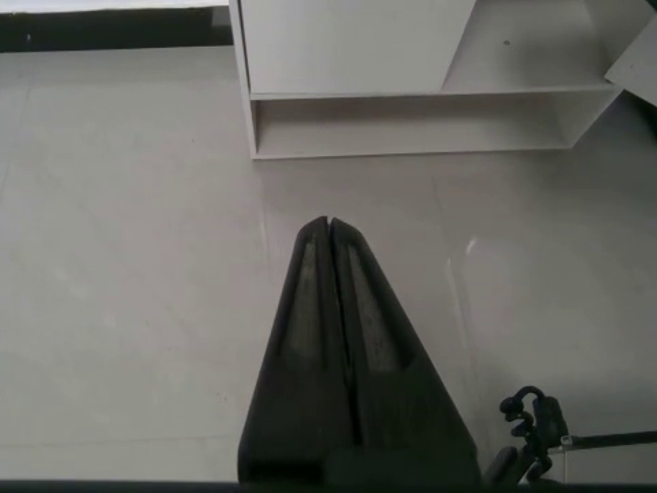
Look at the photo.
Of point (x=326, y=178) and point (x=189, y=369), the one in front from the camera's view is point (x=189, y=369).
Point (x=189, y=369) and point (x=579, y=41) are 25 in apart.
In the depth comparison of point (x=52, y=447) and point (x=579, y=41), the closer one is point (x=52, y=447).
Point (x=44, y=284) sits 21 in from the camera.
Measured point to point, point (x=210, y=141) and point (x=52, y=447) are 17 in apart.
Between point (x=229, y=300) and point (x=210, y=141), the one that comes first in depth is point (x=229, y=300).
